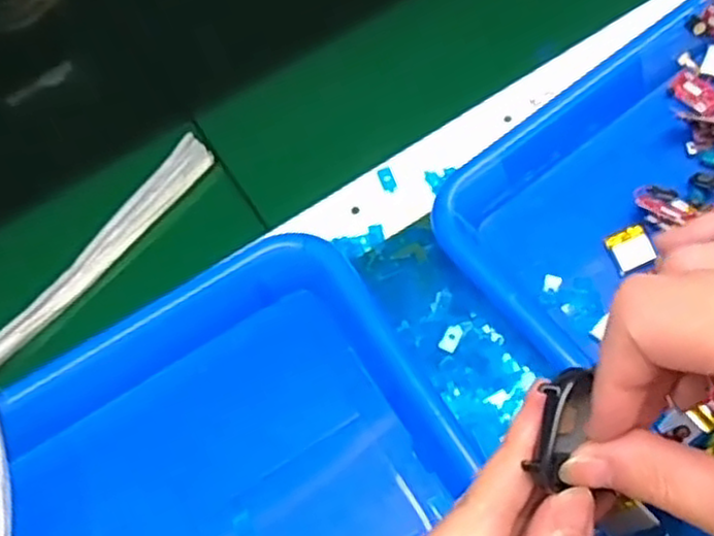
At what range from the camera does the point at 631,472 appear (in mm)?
192

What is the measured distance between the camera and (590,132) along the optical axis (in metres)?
0.389

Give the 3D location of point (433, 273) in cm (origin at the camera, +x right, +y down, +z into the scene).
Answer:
(4.1, 0.4, 37.6)

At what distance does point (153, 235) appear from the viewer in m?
0.433

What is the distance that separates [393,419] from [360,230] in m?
0.105

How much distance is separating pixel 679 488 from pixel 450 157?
25.6cm

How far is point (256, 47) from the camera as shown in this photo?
43.67 inches

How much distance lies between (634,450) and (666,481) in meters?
0.012

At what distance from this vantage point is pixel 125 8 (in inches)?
41.48

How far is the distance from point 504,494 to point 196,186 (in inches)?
11.35

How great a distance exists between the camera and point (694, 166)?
36.4cm

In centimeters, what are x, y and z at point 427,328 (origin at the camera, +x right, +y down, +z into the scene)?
(3.6, 3.0, 36.1)

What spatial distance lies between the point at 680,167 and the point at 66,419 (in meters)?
0.324

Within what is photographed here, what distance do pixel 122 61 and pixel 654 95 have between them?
865mm

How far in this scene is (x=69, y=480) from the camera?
1.194ft

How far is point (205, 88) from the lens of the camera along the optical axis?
3.700 ft

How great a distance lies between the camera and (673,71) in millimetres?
391

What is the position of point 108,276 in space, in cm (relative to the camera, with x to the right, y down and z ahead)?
(-12.6, 0.7, 42.8)
